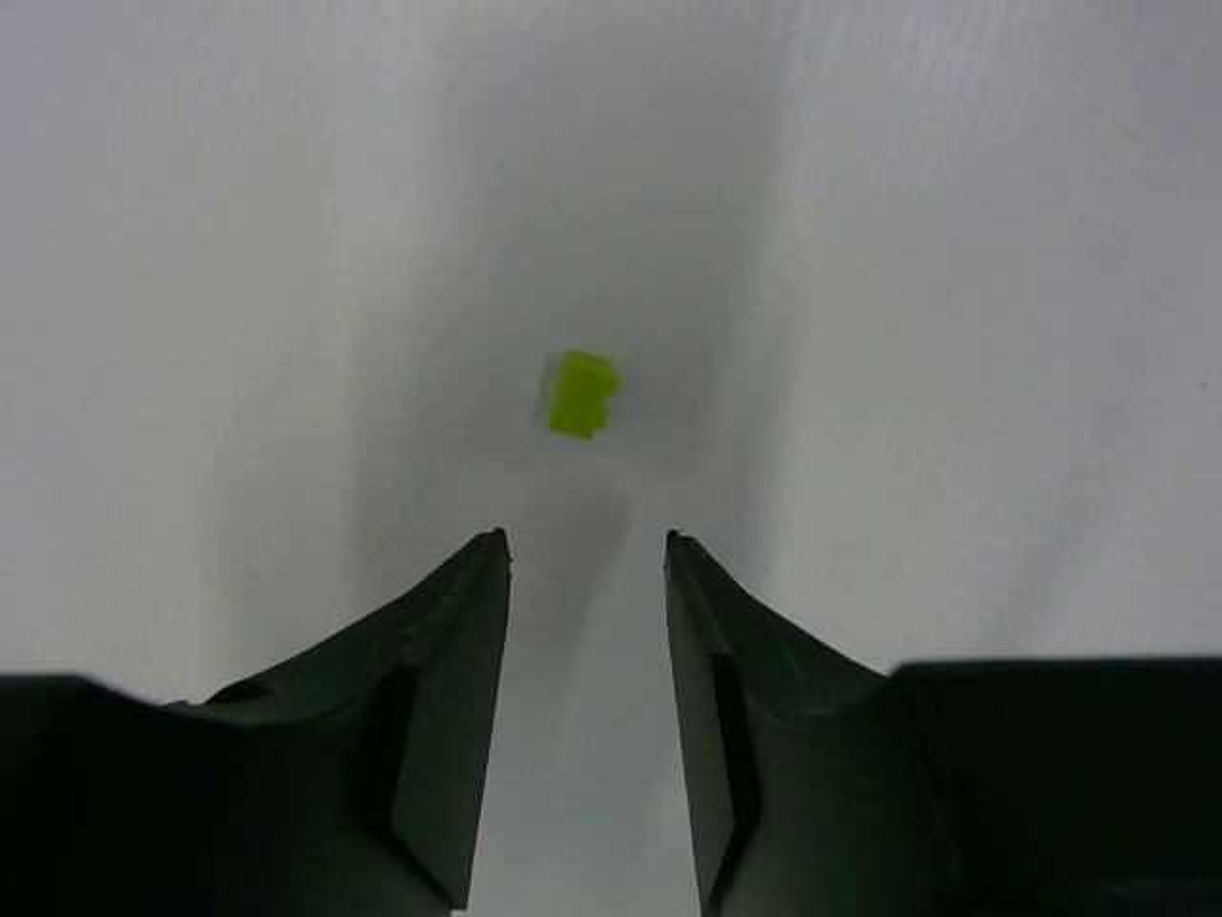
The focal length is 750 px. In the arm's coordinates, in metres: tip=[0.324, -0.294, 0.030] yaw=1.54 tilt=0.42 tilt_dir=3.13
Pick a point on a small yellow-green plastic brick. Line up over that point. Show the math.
Small yellow-green plastic brick: at (587, 381)
Spot straight below the gripper: (588, 501)
Offset right in the image: about 0.001 m
Offset up in the image: about 0.029 m
Image right, in the arm's axes = (cos(yaw), sin(yaw)) = (cos(1.54), sin(1.54)) = (0.031, 1.000)
Image up, in the arm's axes = (-sin(yaw), cos(yaw)) = (-1.000, 0.031)
Move = offset right * image right + offset up * image up = 0.001 * (0.031, 1.000) + 0.029 * (-1.000, 0.031) = (-0.029, 0.002) m
Target = tip + move = (0.324, -0.294) + (-0.029, 0.002) = (0.295, -0.292) m
Length of the move = sqrt((-0.029)^2 + 0.002^2) = 0.029 m
Lined up before the move (within 0.02 m)? 0.029 >= 0.02, so no
